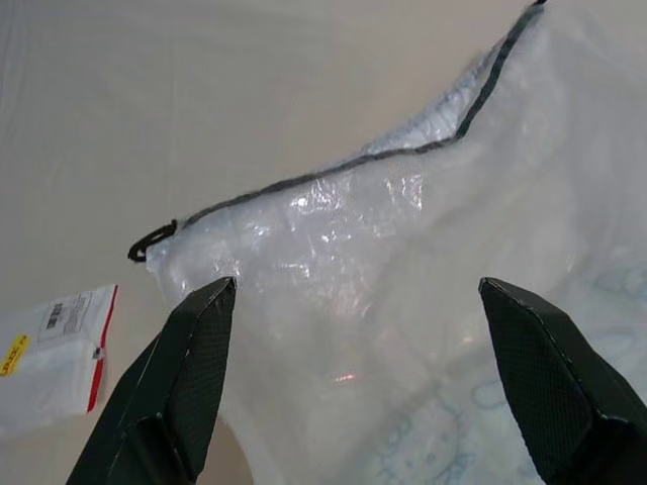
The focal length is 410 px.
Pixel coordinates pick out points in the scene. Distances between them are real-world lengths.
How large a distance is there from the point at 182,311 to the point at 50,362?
316mm

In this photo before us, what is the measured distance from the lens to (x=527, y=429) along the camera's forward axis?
0.275ft

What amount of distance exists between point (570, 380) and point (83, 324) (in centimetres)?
36.1

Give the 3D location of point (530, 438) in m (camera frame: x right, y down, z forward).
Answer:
(0.042, 0.041, 0.083)

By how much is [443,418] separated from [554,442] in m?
0.203

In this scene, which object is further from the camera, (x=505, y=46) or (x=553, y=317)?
(x=505, y=46)

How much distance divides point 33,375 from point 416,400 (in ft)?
0.962

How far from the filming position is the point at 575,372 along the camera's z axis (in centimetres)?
7.1

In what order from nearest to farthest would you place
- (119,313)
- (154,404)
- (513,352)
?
(154,404) < (513,352) < (119,313)

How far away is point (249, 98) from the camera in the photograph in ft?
1.394

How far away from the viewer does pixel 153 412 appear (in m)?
0.065

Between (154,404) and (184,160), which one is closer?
(154,404)

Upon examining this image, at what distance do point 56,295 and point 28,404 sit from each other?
0.088 meters

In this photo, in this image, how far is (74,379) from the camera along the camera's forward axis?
1.033 feet

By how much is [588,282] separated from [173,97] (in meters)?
0.427

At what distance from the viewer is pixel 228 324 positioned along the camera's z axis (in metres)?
0.103

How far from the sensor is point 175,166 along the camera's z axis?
1.300 feet

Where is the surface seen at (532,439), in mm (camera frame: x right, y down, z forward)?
(42, 40, 82)

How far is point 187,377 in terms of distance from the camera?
2.94 inches

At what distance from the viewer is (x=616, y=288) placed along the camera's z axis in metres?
0.274

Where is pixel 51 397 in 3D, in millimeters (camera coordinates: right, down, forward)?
(-208, 122, 311)

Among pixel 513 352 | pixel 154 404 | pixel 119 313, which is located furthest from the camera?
pixel 119 313

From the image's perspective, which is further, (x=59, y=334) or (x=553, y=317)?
(x=59, y=334)
